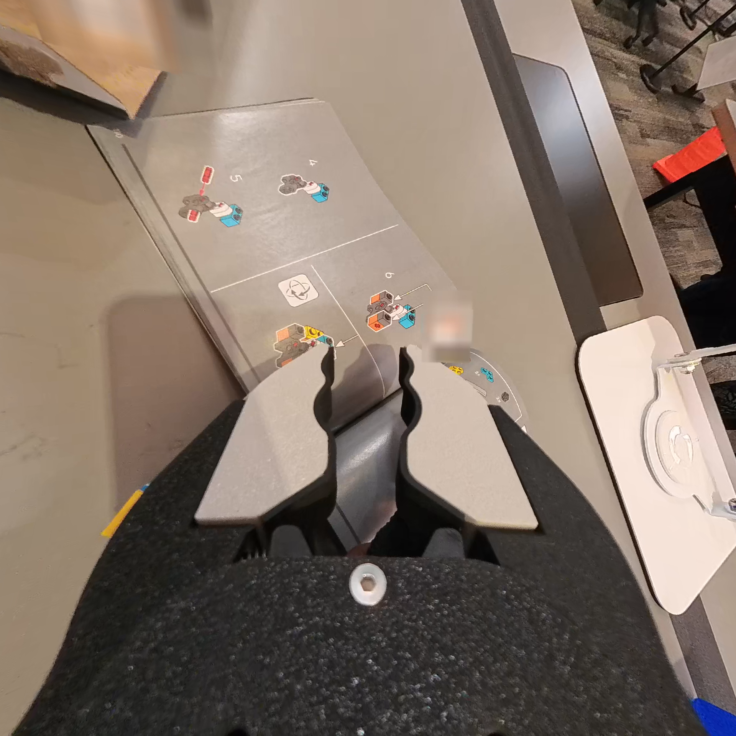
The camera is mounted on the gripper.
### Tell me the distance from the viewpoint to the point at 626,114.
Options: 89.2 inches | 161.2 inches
89.2 inches

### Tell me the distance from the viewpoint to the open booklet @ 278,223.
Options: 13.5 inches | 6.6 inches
6.6 inches

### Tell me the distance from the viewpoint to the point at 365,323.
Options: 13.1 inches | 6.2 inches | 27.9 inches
6.2 inches

